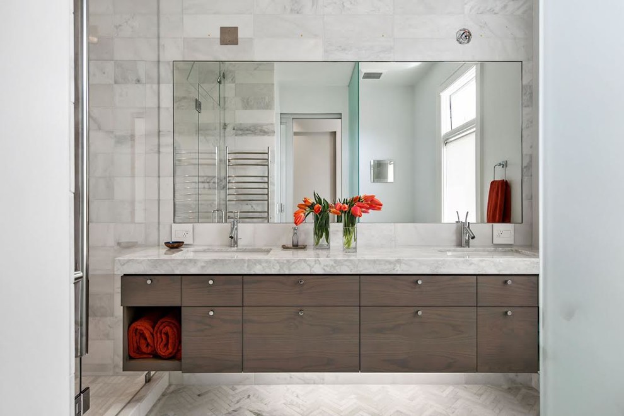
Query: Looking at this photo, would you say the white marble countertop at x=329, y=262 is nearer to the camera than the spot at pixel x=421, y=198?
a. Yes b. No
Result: a
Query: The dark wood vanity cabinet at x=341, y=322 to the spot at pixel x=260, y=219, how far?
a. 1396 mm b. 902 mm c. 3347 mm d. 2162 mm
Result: b
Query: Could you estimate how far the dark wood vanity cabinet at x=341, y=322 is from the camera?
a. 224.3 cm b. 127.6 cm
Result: a
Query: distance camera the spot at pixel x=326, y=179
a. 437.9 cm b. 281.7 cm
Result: b
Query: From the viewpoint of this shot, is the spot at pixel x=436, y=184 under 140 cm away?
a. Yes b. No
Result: b
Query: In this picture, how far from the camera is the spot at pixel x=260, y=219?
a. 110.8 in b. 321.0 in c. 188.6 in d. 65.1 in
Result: a
